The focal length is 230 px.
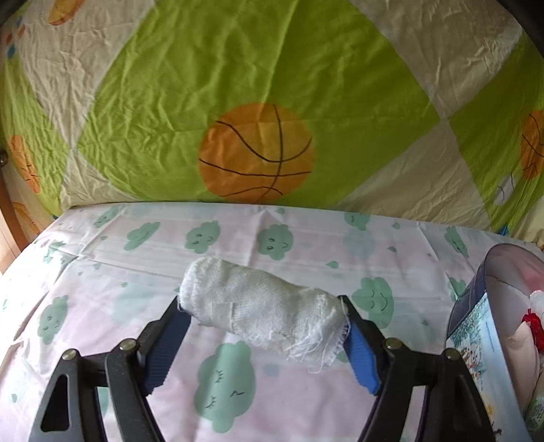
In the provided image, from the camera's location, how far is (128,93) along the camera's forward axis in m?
0.22

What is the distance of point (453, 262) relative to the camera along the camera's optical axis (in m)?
0.23

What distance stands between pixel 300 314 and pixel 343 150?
0.752 ft

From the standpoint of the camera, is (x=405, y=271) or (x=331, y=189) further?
(x=331, y=189)

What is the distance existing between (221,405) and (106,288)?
0.18m

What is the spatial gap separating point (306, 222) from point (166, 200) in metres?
0.22

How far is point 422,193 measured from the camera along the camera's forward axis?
0.971ft

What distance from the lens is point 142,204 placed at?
340 millimetres

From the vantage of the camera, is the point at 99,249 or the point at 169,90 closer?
the point at 169,90

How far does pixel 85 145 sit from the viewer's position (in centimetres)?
25.8

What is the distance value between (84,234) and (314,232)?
0.36 m

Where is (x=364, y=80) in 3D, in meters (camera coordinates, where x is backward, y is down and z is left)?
(-0.200, -0.160, -0.104)

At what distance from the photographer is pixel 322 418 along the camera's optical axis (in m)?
0.10

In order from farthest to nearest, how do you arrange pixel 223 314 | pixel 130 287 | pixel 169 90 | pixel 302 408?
pixel 169 90 > pixel 130 287 > pixel 302 408 > pixel 223 314

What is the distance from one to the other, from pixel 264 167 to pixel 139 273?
198 millimetres

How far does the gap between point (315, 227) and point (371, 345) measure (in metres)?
0.23

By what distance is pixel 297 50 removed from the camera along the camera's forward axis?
0.619 ft

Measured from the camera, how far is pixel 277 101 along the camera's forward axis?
0.23m

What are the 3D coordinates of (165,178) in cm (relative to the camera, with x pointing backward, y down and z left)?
(-29.6, -6.5, 15.2)

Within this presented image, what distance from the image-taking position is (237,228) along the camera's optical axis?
290 mm

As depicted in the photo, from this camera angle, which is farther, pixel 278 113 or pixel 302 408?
pixel 278 113

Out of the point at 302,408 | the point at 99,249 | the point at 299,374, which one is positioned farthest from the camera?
the point at 99,249

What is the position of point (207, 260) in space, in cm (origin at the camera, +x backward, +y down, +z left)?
(-10.5, 1.9, 3.1)
